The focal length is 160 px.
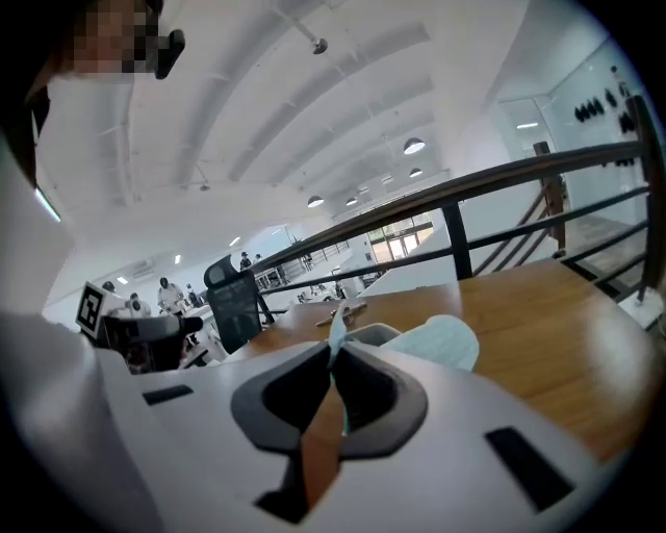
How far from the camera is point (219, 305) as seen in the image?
97.3 cm

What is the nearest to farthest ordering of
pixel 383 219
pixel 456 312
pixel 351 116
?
pixel 456 312 < pixel 383 219 < pixel 351 116

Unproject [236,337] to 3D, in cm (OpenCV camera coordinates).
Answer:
(-66.4, 52.7, 92.8)

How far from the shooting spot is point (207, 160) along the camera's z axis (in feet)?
8.602

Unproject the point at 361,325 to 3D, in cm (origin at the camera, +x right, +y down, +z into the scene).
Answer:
(7.9, 17.2, 40.3)

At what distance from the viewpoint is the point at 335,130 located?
11.355 feet

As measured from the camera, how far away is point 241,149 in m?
2.923

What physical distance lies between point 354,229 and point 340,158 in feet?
17.383

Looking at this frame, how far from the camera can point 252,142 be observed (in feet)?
9.394

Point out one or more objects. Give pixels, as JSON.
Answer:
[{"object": "pouch", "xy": [442, 338]}]

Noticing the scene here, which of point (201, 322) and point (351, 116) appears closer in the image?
point (201, 322)

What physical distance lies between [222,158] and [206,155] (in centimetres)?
44.5

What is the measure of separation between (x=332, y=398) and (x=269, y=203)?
5727 millimetres

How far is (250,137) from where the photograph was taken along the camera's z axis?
2.716 meters

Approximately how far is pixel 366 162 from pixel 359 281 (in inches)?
211.64

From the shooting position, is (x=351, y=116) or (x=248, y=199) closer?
(x=351, y=116)

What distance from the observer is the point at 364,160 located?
5028mm

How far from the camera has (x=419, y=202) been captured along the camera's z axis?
49.1cm
